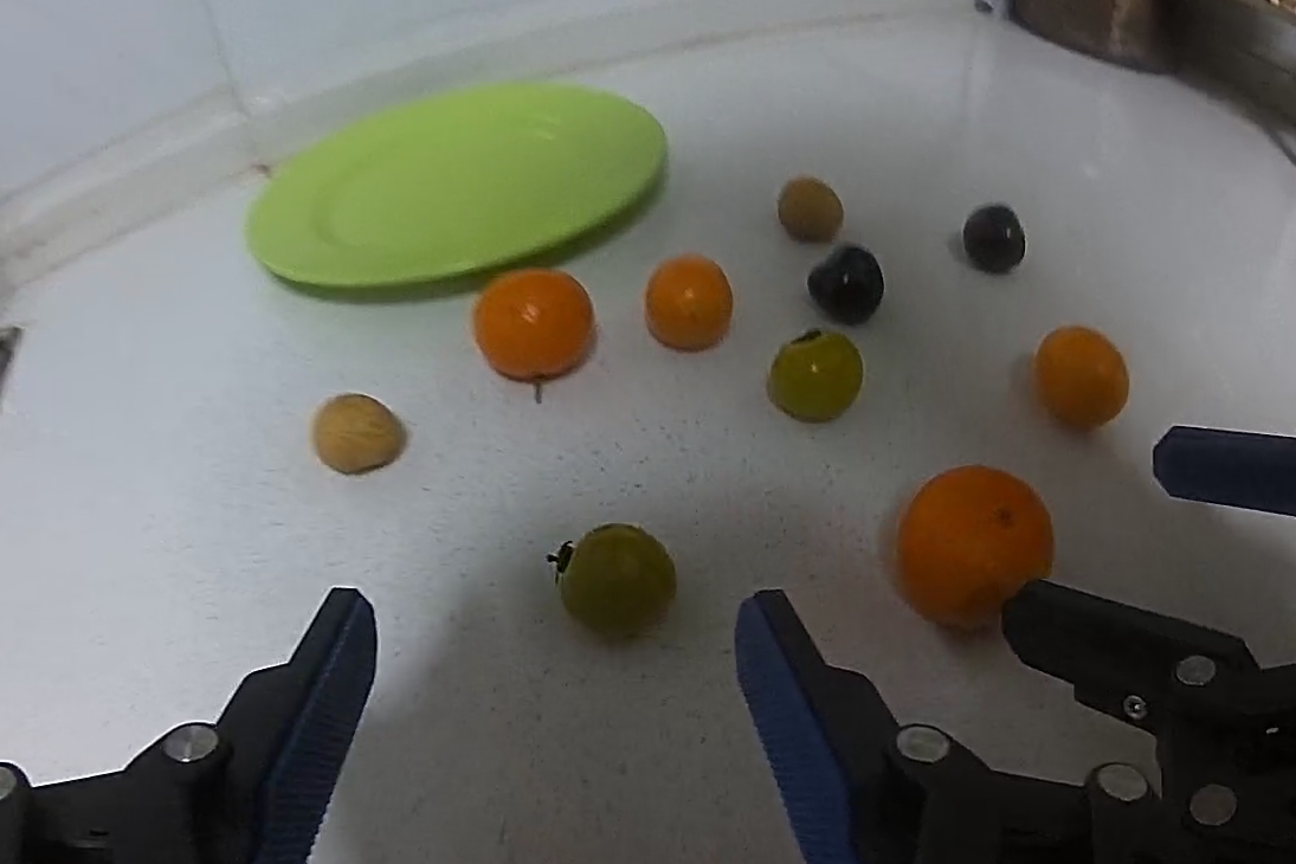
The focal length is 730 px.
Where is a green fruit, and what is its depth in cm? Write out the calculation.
Pixel: (618, 579)
Endpoints: (590, 529), (642, 633)
Span in pixels = √((642 − 590)² + (633 − 529)²) = 116 px
Physical span ≈ 2.8 cm
Distance from the camera = focal length × physical span ÷ span in pixels = 730 × 2.8 ÷ 116 = 17.6 cm
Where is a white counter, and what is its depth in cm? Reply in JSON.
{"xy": [517, 798], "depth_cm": 14.9}
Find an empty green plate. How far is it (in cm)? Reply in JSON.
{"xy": [458, 182], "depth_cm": 36.5}
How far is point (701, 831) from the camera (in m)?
0.138
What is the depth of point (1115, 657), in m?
0.087
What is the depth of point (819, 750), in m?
0.076
